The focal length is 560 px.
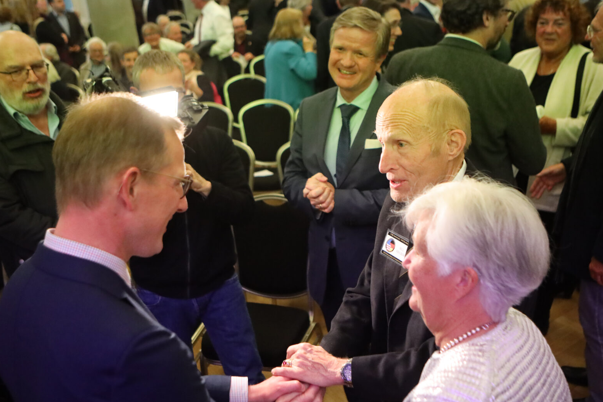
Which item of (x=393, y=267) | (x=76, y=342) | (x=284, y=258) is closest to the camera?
(x=76, y=342)

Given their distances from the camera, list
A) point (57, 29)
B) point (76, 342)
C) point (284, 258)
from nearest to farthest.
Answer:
point (76, 342) < point (284, 258) < point (57, 29)

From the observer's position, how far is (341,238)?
223cm

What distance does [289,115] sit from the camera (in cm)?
450

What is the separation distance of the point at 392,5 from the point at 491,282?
403 cm

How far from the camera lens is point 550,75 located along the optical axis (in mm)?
2960

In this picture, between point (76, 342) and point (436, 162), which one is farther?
point (436, 162)

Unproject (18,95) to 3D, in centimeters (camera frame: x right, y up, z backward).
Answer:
(-110, 41, -218)

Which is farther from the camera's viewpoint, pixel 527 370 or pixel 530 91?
pixel 530 91

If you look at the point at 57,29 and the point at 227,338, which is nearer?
the point at 227,338

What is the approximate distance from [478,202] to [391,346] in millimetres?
656

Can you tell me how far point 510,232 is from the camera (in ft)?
3.30

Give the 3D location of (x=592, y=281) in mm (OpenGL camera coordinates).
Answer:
(1200, -334, -2278)

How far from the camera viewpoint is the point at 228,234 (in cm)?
213

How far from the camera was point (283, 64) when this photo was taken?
15.8ft

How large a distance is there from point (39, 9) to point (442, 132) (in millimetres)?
8996

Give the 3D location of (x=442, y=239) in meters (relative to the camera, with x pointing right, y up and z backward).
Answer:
(0.26, -0.07, -1.02)

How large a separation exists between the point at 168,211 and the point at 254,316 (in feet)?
5.13

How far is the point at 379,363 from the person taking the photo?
1.40m

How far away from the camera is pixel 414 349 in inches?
54.1

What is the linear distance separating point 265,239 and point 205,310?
75 centimetres

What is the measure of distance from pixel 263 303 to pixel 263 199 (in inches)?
20.5

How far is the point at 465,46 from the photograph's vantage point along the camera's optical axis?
2361 mm
